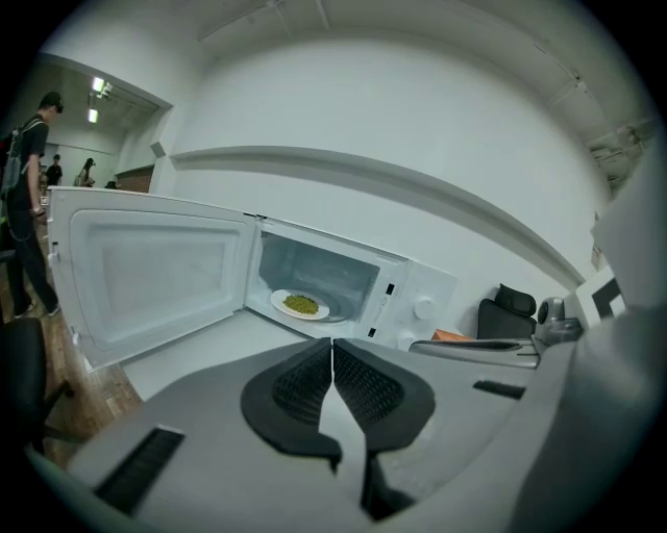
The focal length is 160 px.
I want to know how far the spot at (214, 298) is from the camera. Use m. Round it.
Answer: 0.29m
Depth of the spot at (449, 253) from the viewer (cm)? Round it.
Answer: 88cm
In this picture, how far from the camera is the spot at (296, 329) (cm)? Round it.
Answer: 36cm
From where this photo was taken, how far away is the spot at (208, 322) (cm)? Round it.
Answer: 28cm
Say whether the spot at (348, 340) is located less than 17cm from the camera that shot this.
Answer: yes
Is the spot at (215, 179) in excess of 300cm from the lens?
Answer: no
